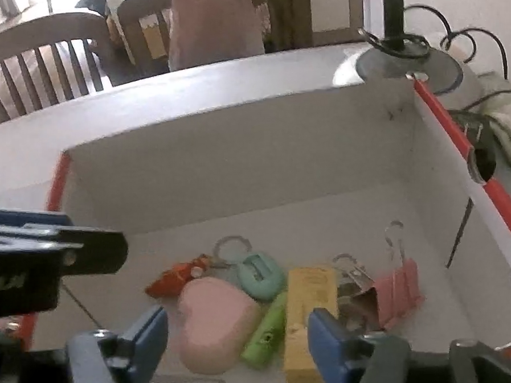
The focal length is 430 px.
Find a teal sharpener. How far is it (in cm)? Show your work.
Position in the image: (260, 276)
Edges: (244, 291), (276, 262)
Span in pixels = √((276 - 244)² + (291 - 262)²) = 43 px
Actual span ≈ 3.1 cm
Depth = focal length × actual span / span in pixels = 430 × 3.1 / 43 = 31.0 cm
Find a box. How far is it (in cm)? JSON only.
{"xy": [237, 148], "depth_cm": 31.6}
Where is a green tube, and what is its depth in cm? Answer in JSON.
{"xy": [269, 330], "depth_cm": 26.9}
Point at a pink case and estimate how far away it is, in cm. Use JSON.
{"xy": [215, 325], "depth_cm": 27.1}
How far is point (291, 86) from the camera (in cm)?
48.7
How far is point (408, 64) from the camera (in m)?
0.429
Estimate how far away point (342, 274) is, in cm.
29.3
